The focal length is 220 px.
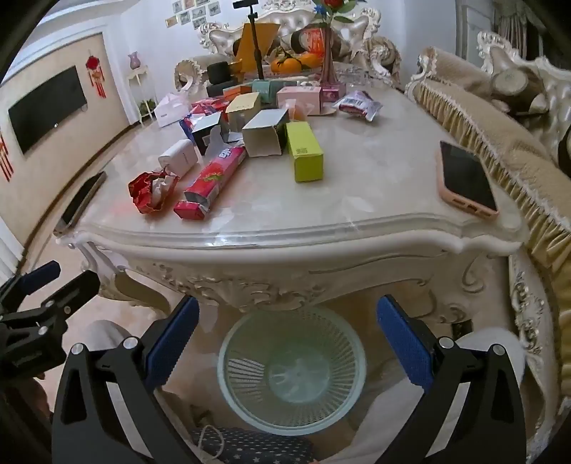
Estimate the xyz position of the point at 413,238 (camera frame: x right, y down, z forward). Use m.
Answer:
(0.106, 0.003, 0.166)

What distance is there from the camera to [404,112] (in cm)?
35.7

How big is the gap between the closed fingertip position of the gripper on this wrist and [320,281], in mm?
145

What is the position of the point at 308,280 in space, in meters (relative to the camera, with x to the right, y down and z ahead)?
(0.024, 0.056, 0.265)

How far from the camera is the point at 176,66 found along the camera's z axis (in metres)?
1.184

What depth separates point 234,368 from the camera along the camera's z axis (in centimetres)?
34.8

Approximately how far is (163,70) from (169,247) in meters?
3.716

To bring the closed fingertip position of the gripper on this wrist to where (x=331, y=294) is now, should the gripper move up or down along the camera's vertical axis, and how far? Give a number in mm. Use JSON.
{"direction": "down", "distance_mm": 49}

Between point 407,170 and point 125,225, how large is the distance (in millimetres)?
330

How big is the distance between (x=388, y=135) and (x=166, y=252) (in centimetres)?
32.4

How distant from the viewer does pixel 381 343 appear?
20.05 inches

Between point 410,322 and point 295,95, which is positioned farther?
point 295,95

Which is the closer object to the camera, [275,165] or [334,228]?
[334,228]

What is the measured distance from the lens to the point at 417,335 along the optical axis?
2.69 inches

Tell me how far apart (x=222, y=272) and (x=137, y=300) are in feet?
1.240

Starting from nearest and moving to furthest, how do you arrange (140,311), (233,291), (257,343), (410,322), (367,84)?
(410,322), (233,291), (257,343), (367,84), (140,311)

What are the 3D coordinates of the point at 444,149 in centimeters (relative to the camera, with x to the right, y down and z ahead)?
(20.6, -11.3, 21.9)

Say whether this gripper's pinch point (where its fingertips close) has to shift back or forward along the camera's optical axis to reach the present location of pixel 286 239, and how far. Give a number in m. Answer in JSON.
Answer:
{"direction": "forward", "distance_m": 0.042}

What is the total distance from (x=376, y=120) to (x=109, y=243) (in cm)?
44.2

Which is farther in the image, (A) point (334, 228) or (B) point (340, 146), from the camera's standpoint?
(B) point (340, 146)

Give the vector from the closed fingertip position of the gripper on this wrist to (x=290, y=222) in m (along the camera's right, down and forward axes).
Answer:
(0.000, -0.046, 0.048)

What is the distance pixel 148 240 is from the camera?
0.188m

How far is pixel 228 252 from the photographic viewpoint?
0.174 metres

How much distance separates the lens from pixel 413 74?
1118 millimetres

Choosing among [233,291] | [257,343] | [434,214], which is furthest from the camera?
[257,343]

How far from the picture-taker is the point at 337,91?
0.384 metres

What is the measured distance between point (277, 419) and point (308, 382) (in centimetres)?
20.0
